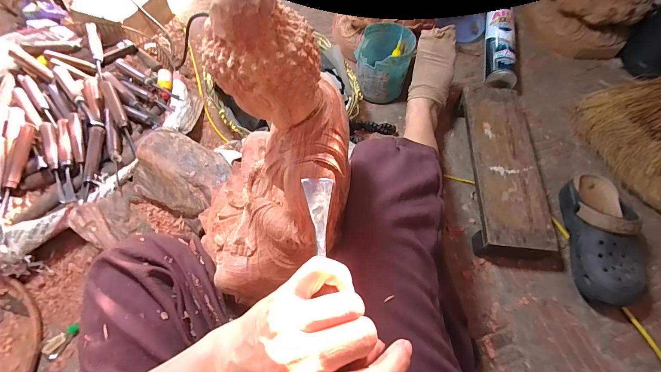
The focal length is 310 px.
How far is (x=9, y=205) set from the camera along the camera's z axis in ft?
1.54

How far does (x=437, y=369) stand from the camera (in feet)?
0.85

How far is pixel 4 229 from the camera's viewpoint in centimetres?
44.9

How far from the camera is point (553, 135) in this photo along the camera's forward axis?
2.080 feet

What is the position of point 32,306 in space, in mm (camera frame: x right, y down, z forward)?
(-444, 180, 464)

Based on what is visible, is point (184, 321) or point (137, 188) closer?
point (184, 321)

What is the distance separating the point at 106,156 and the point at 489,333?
668mm

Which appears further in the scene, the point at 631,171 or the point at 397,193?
the point at 631,171

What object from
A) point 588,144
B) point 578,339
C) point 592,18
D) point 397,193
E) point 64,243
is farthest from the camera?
point 592,18

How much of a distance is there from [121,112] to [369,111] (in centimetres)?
47.0

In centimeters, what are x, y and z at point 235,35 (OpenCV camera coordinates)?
(-5.4, -8.5, 17.6)

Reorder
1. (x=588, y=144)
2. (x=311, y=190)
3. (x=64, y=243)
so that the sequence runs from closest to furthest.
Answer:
(x=311, y=190), (x=64, y=243), (x=588, y=144)

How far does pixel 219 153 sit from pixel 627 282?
616 mm

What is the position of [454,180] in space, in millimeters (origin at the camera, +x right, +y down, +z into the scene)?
(227, -11, 569)

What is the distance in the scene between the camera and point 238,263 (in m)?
0.33

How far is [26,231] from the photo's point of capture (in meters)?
0.45

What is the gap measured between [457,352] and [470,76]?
0.60 meters

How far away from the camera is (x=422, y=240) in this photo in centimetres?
31.1

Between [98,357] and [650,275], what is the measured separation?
29.39 inches

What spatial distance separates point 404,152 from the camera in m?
0.39

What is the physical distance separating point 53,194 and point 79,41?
380 millimetres

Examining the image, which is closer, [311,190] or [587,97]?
[311,190]

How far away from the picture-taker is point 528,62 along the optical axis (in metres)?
0.74
